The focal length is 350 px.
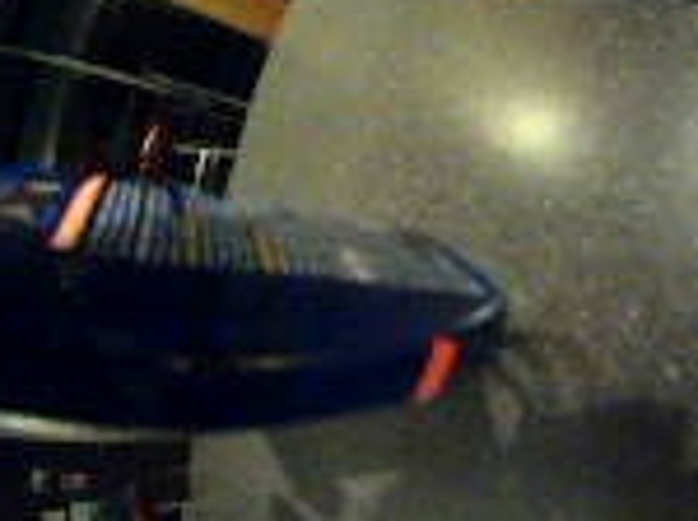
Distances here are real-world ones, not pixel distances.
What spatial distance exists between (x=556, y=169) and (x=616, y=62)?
0.144ft

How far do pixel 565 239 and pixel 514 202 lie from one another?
0.079ft

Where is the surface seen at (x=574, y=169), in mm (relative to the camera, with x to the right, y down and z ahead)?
(74, -29, 101)

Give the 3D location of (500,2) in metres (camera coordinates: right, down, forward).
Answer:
(0.068, -0.113, 0.124)

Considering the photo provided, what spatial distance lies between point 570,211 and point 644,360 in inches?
2.00

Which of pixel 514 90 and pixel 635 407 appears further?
pixel 514 90

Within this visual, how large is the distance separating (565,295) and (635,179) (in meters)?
0.042

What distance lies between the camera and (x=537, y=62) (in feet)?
0.368

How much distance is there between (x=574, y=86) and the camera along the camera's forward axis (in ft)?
0.331

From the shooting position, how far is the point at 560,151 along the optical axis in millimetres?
105

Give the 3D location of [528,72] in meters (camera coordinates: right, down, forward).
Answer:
(0.069, -0.072, 0.115)

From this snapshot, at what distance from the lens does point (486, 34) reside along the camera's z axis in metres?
0.130

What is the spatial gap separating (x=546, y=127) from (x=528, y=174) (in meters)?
0.018

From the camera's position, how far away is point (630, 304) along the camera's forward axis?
8.3 centimetres

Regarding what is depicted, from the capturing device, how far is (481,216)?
12.9 cm

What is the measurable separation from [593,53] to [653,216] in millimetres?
61

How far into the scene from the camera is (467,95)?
0.452 ft

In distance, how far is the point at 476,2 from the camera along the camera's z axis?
13.4 cm

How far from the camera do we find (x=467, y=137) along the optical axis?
13.6 cm
